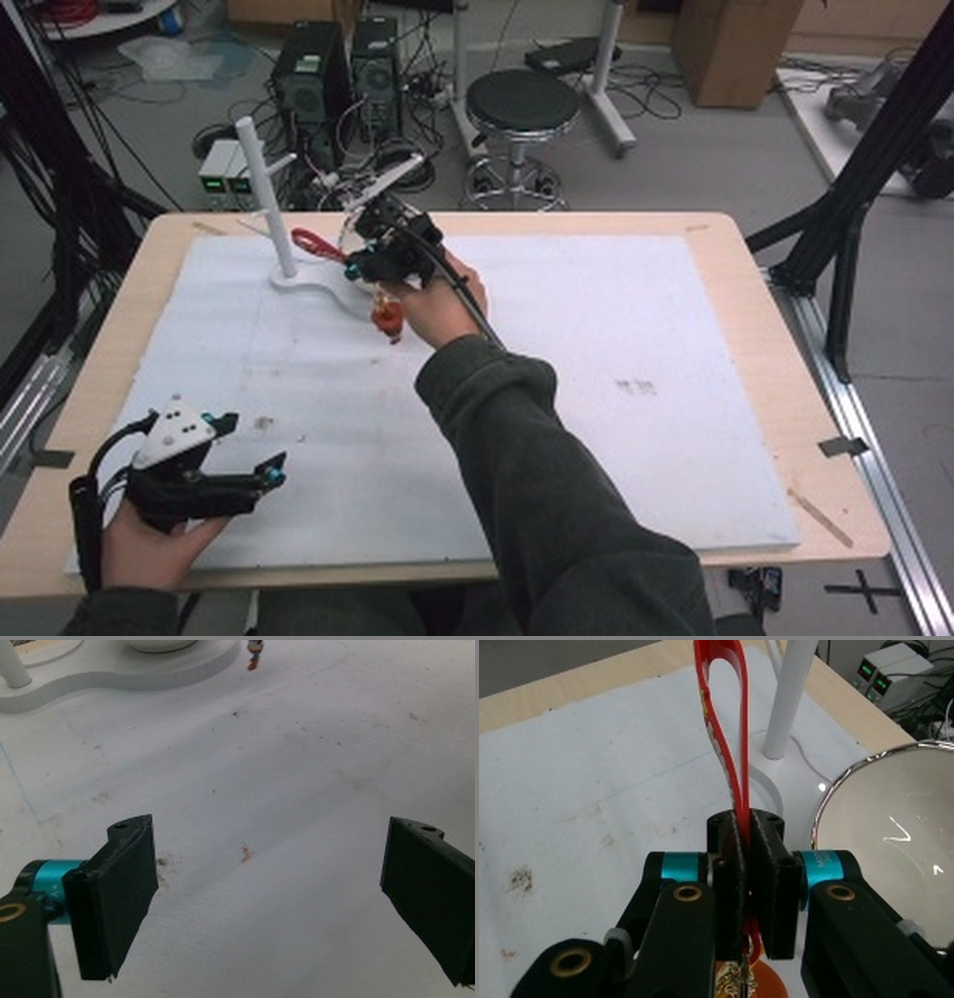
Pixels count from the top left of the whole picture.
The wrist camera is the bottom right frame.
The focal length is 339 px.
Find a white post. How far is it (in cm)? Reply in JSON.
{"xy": [790, 694], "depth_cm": 25.5}
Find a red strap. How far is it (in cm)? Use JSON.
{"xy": [725, 710], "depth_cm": 36.5}
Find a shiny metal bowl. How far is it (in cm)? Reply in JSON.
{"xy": [920, 851], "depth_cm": 24.1}
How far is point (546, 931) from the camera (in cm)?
24.6
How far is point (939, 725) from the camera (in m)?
1.229
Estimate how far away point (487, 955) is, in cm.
23.7
